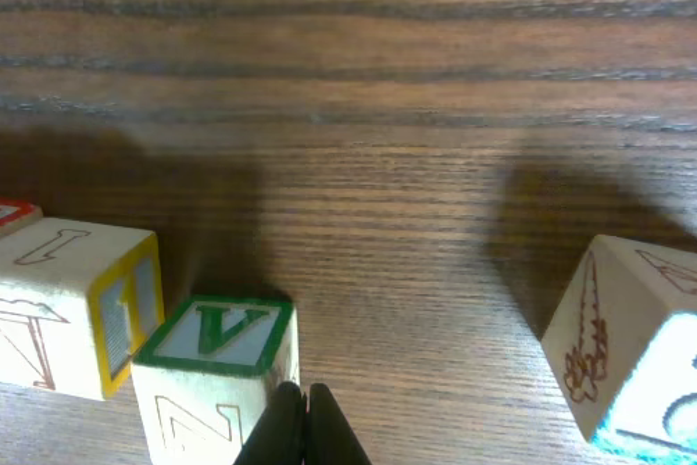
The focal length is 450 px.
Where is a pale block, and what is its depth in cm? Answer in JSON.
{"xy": [60, 292], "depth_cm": 8.8}
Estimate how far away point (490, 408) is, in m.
0.12
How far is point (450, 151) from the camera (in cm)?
9.3
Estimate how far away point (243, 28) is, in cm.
9.1
